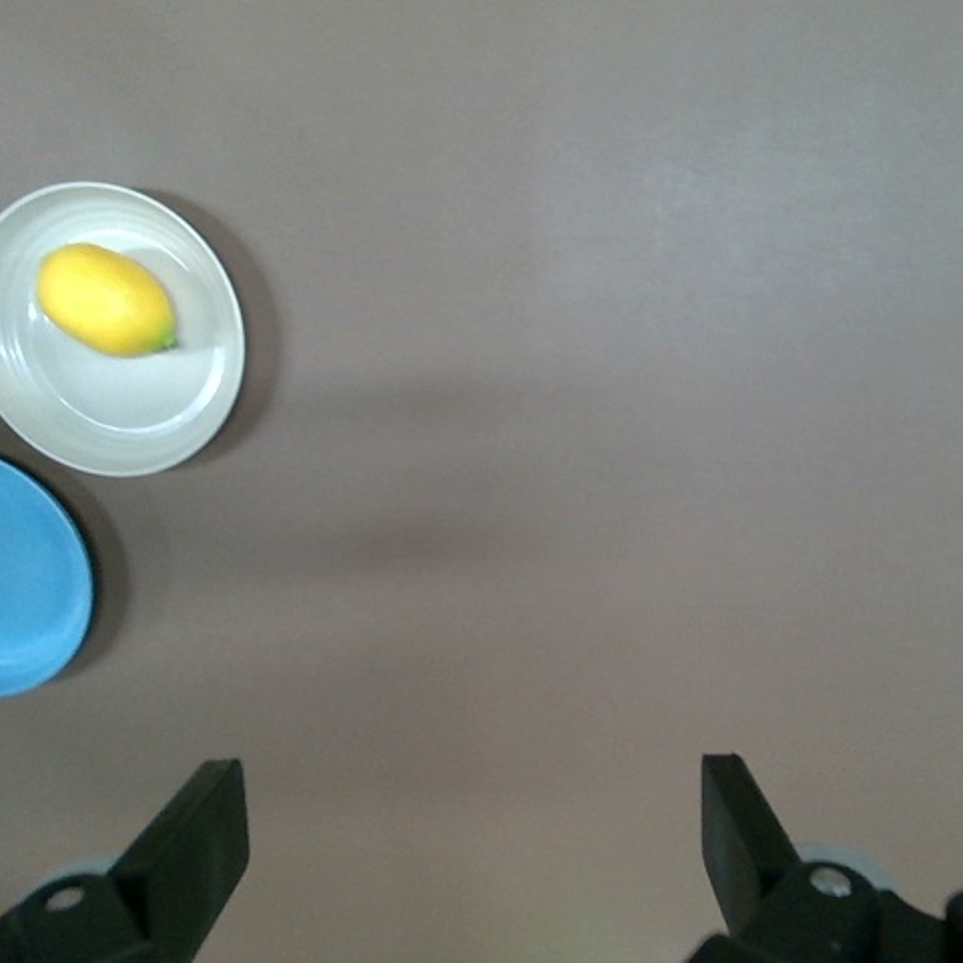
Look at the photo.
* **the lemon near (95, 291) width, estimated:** 6cm
